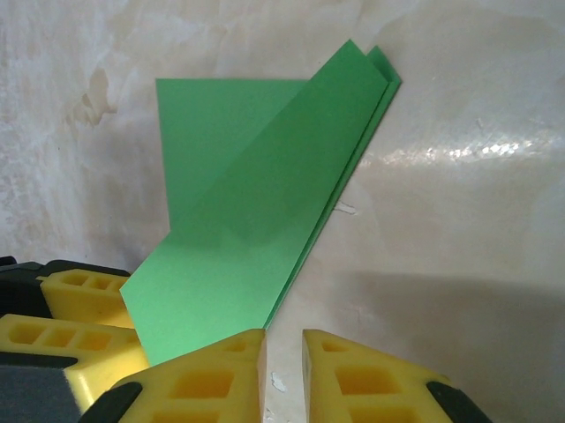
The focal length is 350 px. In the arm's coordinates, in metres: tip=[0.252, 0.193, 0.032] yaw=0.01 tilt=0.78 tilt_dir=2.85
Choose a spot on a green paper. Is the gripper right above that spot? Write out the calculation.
Green paper: at (216, 279)
Going straight down, the gripper lands at: (334, 314)
Error right in the picture: about -0.032 m
Error up in the picture: about 0.009 m
Picture right, in the arm's axes = (cos(yaw), sin(yaw)) = (cos(0.01), sin(0.01)) = (1.000, 0.010)
Picture up, in the arm's axes = (-sin(yaw), cos(yaw)) = (-0.010, 1.000)
Move = error right * picture right + error up * picture up = -0.032 * (1.000, 0.010) + 0.009 * (-0.010, 1.000) = (-0.032, 0.009) m
New position = tip + move = (0.252, 0.193) + (-0.032, 0.009) = (0.220, 0.202) m
Distance to move = sqrt((-0.032)^2 + 0.009^2) = 0.033 m
Lined up (within 0.02 m)? 0.033 >= 0.02, so no
